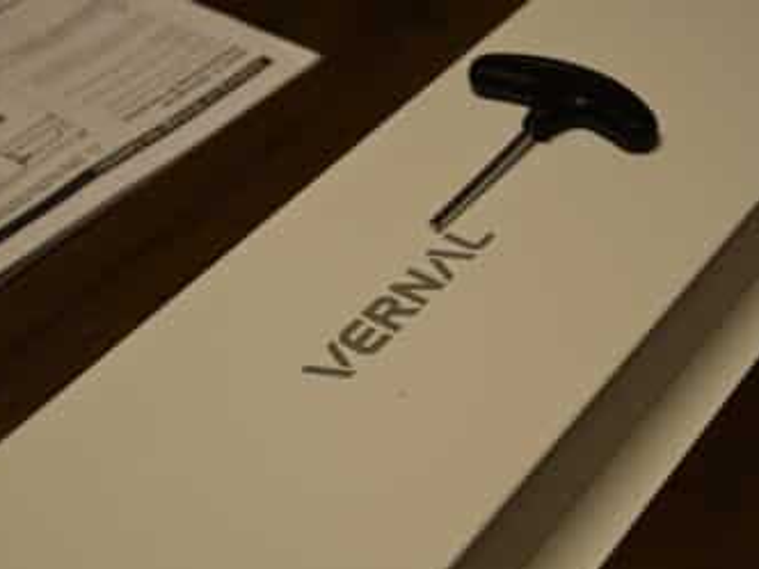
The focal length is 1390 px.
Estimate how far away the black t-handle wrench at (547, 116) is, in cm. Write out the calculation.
Edge pixels: (429, 221), (659, 135)
Real span across the view ≈ 8.5 cm
Apparent span = sqrt((659 - 429)^2 + (221 - 135)^2) = 246 px
Depth = focal length * real span / apparent span = 1390 * 8.5 / 246 = 48.0 cm
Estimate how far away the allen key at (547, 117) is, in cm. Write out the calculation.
Edge pixels: (429, 221), (660, 134)
Real span across the view ≈ 8.5 cm
Apparent span = sqrt((660 - 429)^2 + (221 - 134)^2) = 247 px
Depth = focal length * real span / apparent span = 1390 * 8.5 / 247 = 47.8 cm
